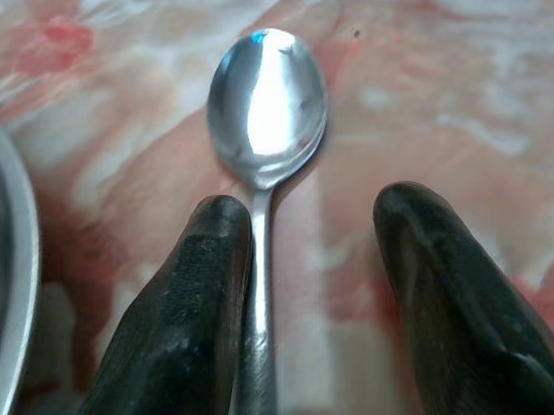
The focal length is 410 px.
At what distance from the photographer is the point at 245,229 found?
104 mm

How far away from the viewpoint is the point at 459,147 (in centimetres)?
13.4

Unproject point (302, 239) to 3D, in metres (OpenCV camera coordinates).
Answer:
(0.007, 0.009, 0.117)

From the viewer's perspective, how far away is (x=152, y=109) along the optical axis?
152mm

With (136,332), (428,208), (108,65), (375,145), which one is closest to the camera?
(136,332)

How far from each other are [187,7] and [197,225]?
0.142 m

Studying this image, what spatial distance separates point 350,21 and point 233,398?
15.9 centimetres

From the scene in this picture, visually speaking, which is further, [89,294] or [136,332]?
[89,294]

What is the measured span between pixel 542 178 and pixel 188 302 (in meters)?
0.119

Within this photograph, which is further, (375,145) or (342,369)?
(375,145)

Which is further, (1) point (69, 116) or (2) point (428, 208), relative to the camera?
(1) point (69, 116)

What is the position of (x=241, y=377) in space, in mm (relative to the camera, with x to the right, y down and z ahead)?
(-8, 39, 94)

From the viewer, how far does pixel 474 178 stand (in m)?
0.127

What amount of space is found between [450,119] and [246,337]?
0.103 metres

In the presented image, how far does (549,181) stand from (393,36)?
0.088 meters

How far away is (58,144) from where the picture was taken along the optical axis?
145 millimetres

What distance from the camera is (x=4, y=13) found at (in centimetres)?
19.6

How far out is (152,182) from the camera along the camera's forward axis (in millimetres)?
132

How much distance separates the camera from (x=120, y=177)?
0.135 metres

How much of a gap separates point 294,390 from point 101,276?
0.201 feet

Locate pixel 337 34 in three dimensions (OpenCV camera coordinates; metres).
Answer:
(0.026, -0.075, 0.172)

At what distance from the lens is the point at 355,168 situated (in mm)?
130

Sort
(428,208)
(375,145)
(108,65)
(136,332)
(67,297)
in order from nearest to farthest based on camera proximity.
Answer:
(136,332) < (428,208) < (67,297) < (375,145) < (108,65)
